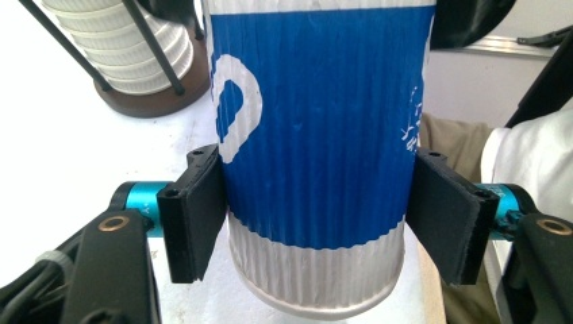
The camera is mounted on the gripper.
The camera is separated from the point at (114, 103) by 0.239 m.
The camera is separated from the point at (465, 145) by 0.307 m.
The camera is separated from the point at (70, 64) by 0.277 m.
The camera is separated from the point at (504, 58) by 1.029 m.
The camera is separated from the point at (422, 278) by 0.177 m.
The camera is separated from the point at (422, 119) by 0.324 m.
